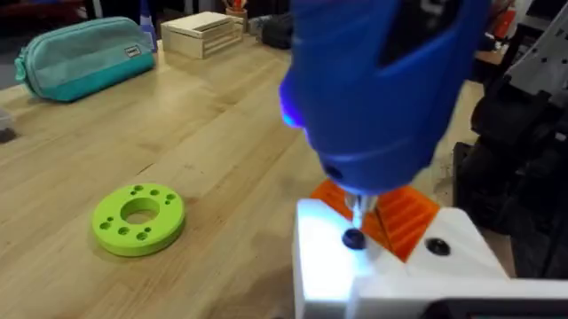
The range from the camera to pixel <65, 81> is 0.507 meters.
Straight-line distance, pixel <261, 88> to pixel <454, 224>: 0.578 meters.
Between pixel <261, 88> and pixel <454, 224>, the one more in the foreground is pixel <454, 224>.
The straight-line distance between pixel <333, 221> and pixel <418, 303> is 0.044 meters.
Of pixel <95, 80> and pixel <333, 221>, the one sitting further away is pixel <95, 80>.
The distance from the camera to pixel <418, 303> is 0.083 meters.
